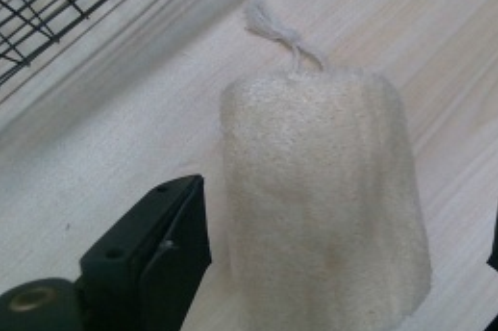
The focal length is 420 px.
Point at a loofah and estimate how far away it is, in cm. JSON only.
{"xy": [329, 256], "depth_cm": 11.5}
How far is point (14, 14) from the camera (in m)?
0.142
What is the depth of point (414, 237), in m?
0.126
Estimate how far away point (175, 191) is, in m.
0.088
